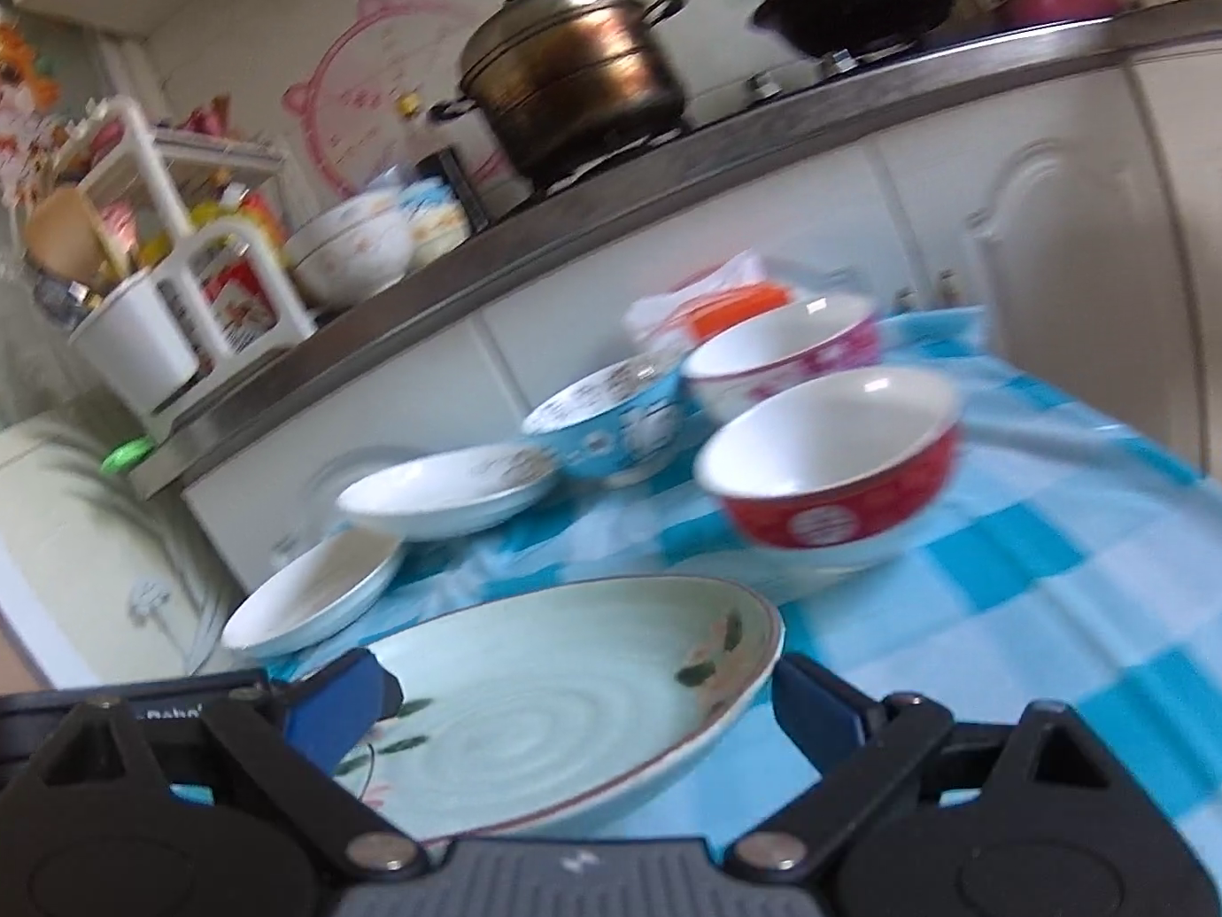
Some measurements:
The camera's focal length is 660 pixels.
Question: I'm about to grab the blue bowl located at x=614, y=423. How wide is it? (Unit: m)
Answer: Roughly 0.08 m.

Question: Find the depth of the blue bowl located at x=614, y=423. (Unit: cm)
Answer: Roughly 38 cm.

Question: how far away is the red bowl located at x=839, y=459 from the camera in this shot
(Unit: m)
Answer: Roughly 0.26 m.

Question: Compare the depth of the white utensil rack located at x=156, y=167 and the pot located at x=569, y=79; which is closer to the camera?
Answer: The white utensil rack.

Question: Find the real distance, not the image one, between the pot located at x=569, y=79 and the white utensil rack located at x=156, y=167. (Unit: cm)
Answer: Roughly 44 cm.

